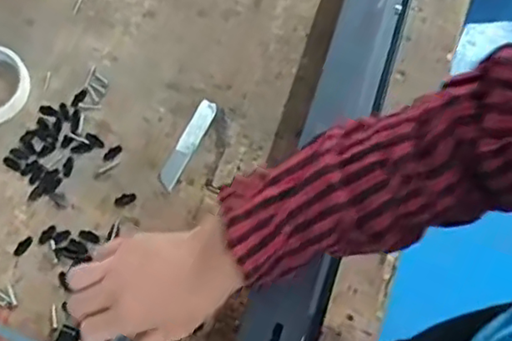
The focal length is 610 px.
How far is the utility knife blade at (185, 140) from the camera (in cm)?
64.1
